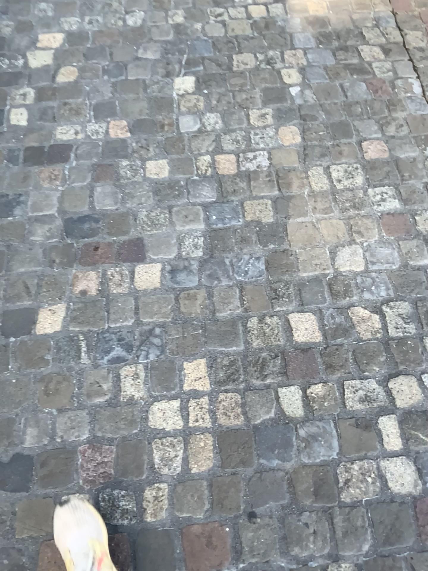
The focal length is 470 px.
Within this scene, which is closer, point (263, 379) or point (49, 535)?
point (49, 535)

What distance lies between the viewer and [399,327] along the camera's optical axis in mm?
1367

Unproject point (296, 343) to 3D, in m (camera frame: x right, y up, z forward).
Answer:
(0.23, -0.17, 1.35)

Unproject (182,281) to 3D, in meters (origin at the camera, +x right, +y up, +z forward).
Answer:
(-0.10, 0.01, 1.44)

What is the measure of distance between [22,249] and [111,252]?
28 cm

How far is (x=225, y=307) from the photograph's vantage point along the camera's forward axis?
4.60 feet

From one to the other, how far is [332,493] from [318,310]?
50cm

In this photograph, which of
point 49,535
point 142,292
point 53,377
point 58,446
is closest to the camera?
point 49,535

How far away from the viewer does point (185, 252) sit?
4.90 ft

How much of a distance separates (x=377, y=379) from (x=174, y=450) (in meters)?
0.58

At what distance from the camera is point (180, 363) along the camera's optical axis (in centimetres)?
132

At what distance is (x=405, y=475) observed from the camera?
46.6 inches

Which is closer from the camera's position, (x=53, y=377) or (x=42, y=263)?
(x=53, y=377)

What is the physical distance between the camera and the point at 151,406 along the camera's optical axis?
1268mm

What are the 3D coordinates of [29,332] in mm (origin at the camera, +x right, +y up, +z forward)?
(-537, -139, 1368)

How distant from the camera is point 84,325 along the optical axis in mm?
1371

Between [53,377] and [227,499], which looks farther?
[53,377]

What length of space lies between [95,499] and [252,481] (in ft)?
1.26

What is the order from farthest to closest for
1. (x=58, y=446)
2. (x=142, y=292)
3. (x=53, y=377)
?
1. (x=142, y=292)
2. (x=53, y=377)
3. (x=58, y=446)

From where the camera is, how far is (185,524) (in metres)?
1.13

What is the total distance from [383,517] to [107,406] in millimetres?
745

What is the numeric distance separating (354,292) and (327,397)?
13.4 inches

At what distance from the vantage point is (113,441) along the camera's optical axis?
4.02 feet
